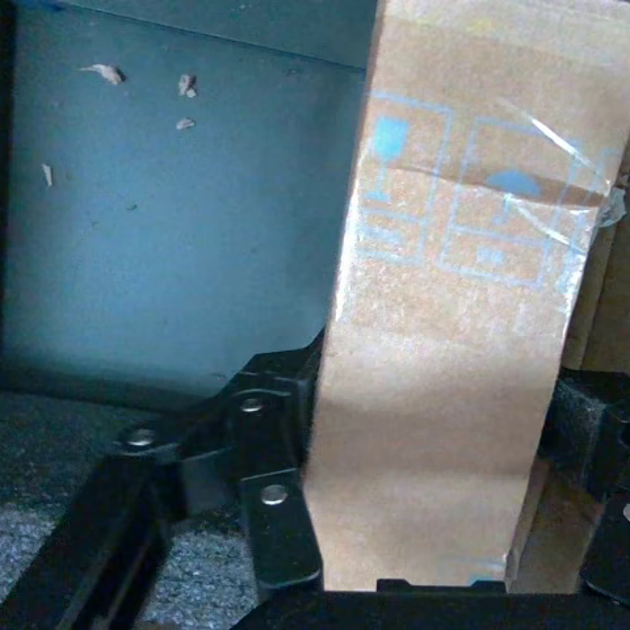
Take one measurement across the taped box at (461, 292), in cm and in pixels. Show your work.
Actual span ≈ 5.0 cm
Edges: (337, 273), (570, 310)
Span in pixels = sqrt((570 - 337)^2 + (310 - 273)^2) = 236 px
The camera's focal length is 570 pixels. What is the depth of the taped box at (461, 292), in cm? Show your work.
Distance = focal length * actual span / span in pixels = 570 * 5.0 / 236 = 12.1 cm
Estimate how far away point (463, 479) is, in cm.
13.0
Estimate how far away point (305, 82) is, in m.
0.249
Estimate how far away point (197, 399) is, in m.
0.289
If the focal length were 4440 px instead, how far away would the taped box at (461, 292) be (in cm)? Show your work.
Distance = focal length * actual span / span in pixels = 4440 * 5.0 / 236 = 94.1 cm
